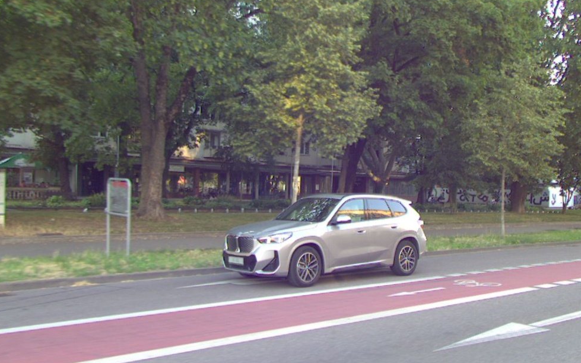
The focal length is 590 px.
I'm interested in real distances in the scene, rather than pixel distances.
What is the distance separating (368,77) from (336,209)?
6.73 m

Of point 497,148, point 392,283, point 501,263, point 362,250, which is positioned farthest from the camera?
point 497,148

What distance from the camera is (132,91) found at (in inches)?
869

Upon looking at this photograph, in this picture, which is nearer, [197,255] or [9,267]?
[9,267]

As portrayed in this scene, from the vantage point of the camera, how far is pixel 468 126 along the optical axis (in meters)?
24.1

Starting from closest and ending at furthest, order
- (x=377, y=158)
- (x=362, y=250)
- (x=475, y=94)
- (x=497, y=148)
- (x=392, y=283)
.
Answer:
(x=392, y=283), (x=362, y=250), (x=497, y=148), (x=475, y=94), (x=377, y=158)

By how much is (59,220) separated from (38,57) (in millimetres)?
6079

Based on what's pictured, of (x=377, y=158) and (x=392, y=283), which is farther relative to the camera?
(x=377, y=158)

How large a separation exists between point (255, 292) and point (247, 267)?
104 centimetres

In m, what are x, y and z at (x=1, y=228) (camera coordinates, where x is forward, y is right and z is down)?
(15.71, -7.64, 1.21)

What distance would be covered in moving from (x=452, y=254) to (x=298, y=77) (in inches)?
248

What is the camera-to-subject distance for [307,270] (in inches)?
400

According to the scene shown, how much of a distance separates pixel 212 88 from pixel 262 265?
7629 millimetres

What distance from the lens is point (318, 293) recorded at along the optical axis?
30.2 ft

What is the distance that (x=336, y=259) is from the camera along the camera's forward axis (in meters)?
10.6

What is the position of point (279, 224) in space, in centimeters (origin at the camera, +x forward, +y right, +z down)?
(1035, -19, 73)

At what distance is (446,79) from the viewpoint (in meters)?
19.9

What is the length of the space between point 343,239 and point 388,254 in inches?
51.0

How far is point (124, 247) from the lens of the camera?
14.4 meters

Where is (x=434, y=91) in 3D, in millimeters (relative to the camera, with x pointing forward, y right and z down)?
(20766, 5093, -3058)

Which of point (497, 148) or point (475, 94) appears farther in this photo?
point (475, 94)

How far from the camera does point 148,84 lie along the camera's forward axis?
69.6 ft

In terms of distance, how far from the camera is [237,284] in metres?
10.2
